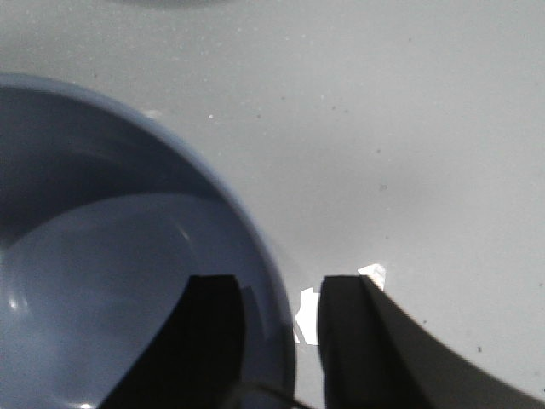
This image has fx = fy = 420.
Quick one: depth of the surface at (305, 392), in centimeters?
17 cm
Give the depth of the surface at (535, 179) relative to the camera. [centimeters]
16 cm
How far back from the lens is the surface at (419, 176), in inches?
6 in
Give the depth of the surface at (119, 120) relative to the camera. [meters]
0.15 m
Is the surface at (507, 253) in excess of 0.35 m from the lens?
No
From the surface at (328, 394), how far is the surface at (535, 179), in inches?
5 in
